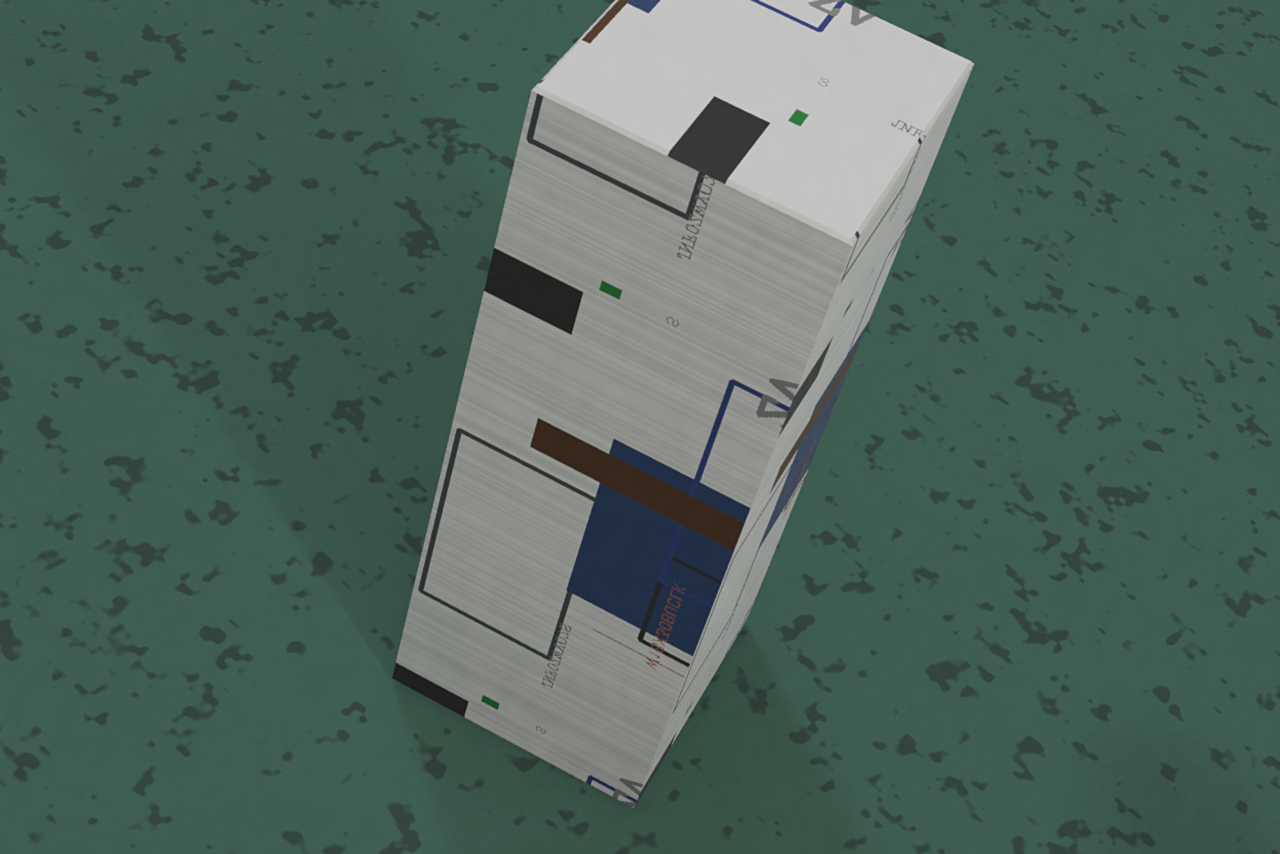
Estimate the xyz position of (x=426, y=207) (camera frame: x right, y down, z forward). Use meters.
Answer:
(-0.064, -0.066, 0.686)

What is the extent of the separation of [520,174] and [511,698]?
0.504 ft

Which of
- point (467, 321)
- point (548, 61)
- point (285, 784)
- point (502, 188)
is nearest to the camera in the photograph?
point (285, 784)

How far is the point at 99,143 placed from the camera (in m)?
0.674

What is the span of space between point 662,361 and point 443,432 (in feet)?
0.577

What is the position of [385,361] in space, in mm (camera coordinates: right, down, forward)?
(-71, -18, 638)

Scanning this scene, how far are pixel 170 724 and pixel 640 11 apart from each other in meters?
0.208

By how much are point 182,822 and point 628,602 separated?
0.380ft

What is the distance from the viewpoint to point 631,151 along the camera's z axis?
0.430 meters

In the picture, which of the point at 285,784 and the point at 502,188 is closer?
the point at 285,784

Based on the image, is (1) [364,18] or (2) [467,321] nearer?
(2) [467,321]

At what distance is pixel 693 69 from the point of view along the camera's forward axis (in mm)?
446

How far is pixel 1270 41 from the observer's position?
0.853 metres

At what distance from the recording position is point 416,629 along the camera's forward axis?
0.547 meters

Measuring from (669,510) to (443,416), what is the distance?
0.517ft

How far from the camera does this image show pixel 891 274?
28.06 inches

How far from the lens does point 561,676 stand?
534mm

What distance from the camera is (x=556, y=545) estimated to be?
0.507 meters

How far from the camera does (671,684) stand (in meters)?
0.519

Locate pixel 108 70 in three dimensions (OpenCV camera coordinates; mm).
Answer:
(-162, -109, 697)

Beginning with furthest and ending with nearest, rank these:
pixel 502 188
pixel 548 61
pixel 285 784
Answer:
pixel 548 61, pixel 502 188, pixel 285 784

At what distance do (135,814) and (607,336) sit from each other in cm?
16.4
